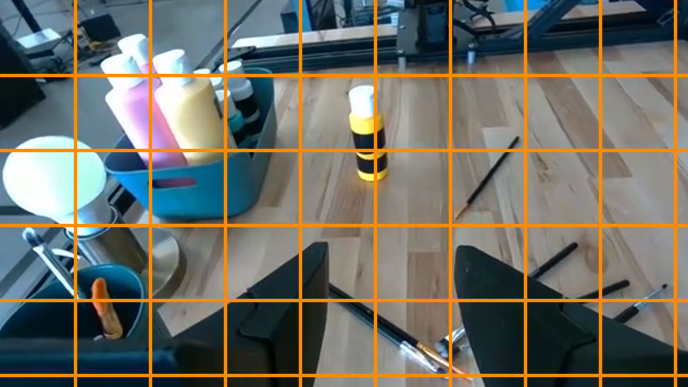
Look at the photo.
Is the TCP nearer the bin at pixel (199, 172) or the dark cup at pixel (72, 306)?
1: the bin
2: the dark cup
2

